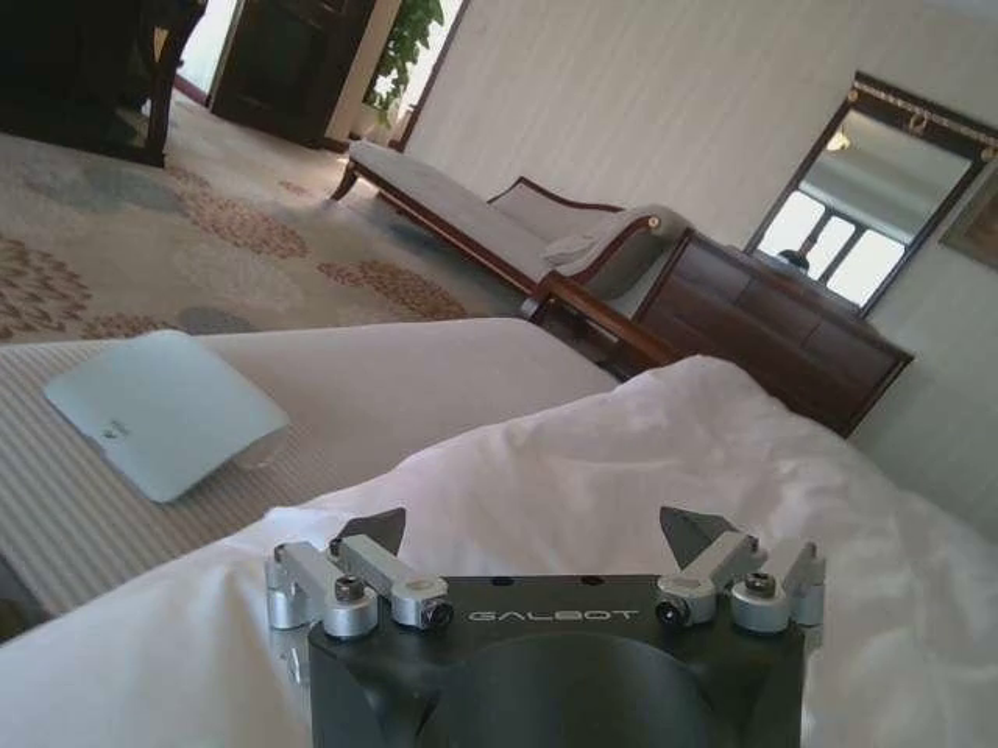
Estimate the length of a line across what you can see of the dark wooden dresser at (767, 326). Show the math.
Actual size ≈ 108.5 cm
Endpoints: (662, 273), (886, 387)
Size in pixels = √((886 - 662)² + (387 - 273)²) = 251 px
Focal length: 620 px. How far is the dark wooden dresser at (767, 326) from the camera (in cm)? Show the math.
Distance from the camera = focal length · actual size / size in pixels = 620 · 108.5 / 251 = 268.0 cm
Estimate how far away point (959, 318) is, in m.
2.819
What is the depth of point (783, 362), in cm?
277.0
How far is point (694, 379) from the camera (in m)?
1.220
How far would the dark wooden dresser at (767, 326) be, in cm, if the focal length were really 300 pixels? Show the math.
Distance from the camera = focal length · actual size / size in pixels = 300 · 108.5 / 251 = 129.7 cm
